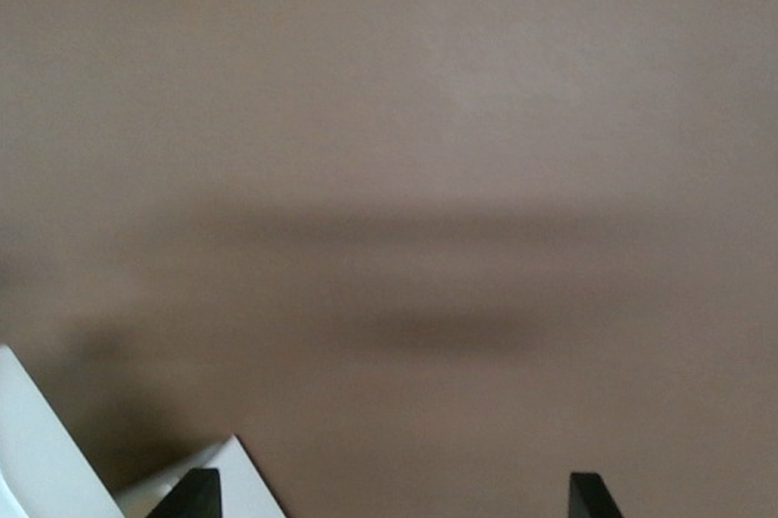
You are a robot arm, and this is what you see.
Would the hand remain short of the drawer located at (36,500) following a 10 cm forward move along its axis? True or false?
true
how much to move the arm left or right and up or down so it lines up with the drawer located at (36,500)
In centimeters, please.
25 to the left; 11 down
